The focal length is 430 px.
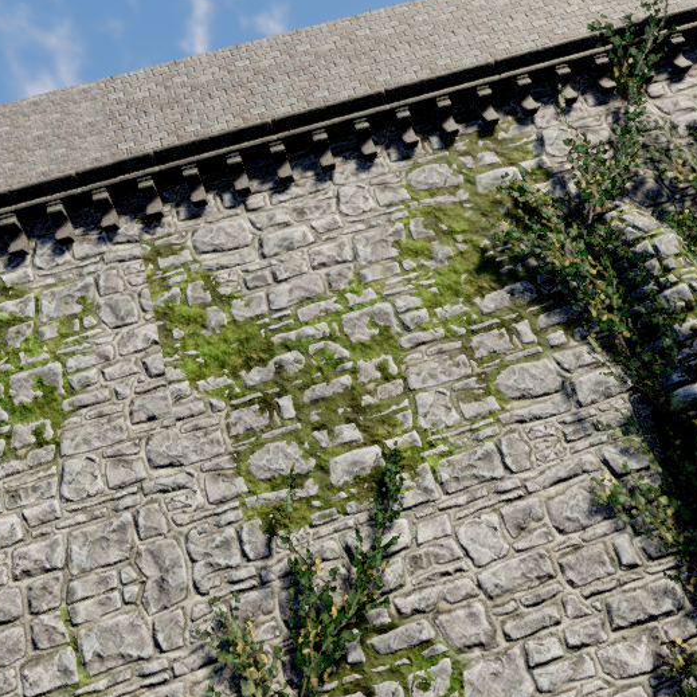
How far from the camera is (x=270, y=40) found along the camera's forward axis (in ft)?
34.6

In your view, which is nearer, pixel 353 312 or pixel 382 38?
pixel 353 312

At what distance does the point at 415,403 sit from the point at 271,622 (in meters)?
4.57

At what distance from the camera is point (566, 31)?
10.5 meters

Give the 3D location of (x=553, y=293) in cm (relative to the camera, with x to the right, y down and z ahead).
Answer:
(427, -114, 893)

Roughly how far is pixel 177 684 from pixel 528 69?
14.3 meters

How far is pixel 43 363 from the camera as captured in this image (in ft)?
28.6

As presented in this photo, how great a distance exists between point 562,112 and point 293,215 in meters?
6.90

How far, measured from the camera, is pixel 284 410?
832cm

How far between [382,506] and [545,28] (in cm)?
1168

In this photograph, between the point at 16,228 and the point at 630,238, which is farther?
the point at 16,228

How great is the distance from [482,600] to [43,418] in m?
8.82

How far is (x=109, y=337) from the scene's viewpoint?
8.85 meters

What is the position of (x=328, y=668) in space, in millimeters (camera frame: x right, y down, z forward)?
(-323, 5171, 6839)

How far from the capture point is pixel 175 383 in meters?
8.53

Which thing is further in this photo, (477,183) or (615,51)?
(615,51)

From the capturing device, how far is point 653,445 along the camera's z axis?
797 centimetres

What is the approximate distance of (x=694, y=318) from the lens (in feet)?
26.2

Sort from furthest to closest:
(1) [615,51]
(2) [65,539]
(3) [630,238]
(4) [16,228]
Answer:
(1) [615,51] → (4) [16,228] → (3) [630,238] → (2) [65,539]

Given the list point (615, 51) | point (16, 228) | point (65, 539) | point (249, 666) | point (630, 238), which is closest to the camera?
point (249, 666)

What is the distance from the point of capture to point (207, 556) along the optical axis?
24.8ft

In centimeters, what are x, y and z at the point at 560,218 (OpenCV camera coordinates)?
(452, -277, 919)

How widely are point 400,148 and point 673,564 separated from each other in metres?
9.91
